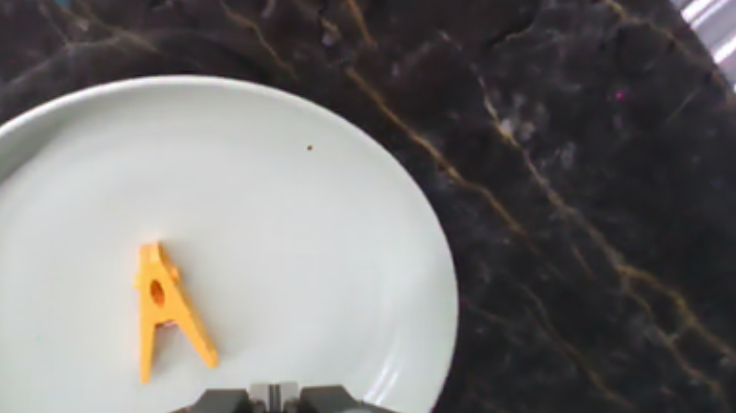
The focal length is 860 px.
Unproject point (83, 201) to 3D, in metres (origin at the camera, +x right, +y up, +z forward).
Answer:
(-0.100, 0.002, 0.296)

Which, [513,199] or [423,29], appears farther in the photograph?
[513,199]

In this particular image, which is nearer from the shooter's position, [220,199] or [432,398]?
[220,199]

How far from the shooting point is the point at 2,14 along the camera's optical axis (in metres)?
0.27

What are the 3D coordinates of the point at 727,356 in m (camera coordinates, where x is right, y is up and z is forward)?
(0.154, -0.064, 0.395)

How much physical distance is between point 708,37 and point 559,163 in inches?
2.71

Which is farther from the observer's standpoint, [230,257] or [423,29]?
[230,257]

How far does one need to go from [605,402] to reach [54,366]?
0.765 feet

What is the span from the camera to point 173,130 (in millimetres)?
288

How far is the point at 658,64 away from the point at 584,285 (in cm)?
9.4

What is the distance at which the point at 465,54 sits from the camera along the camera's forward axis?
1.002 ft

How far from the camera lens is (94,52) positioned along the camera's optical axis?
277mm

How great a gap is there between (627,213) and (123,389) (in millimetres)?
209

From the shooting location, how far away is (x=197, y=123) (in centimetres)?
28.8

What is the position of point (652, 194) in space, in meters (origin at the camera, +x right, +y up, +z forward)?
(0.110, 0.005, 0.349)

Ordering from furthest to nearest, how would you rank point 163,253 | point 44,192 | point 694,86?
point 694,86
point 163,253
point 44,192

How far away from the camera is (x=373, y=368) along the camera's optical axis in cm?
34.7

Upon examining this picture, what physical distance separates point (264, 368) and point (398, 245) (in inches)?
3.00

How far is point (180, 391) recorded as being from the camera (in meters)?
0.34

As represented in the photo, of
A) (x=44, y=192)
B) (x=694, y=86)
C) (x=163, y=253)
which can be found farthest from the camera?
(x=694, y=86)

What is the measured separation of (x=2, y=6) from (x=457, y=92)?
157 mm

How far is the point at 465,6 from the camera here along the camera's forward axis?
0.30 metres

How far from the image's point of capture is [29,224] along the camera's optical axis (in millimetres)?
295
